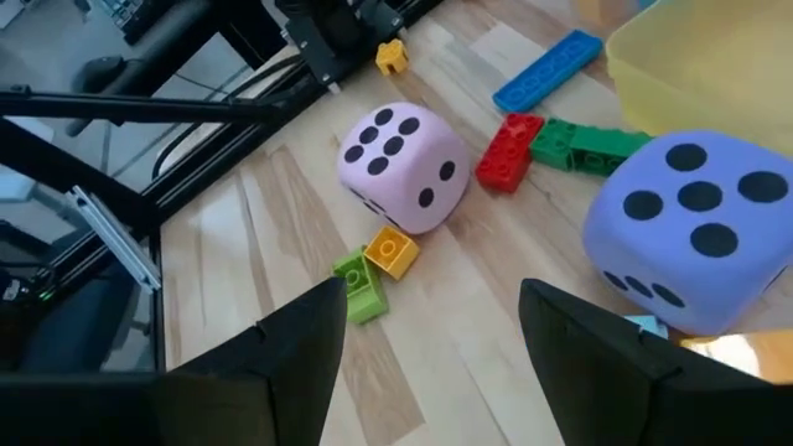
<question>Which edge of the image, left or right, should be trimmed inward to remove the long blue block at (x=549, y=71) while keeping the pink die at (x=407, y=167)?</question>
<answer>Right.</answer>
<question>If a scanner swept across the photo starting from its left edge, which would it reach first, the long blue block at (x=549, y=71) or the pink die at (x=407, y=167)?</question>
<answer>The pink die.</answer>
<question>Which gripper side, left or right, should face away from the green block at (x=592, y=141) for a sideways push, as the camera sees it?</question>
<answer>Left.</answer>
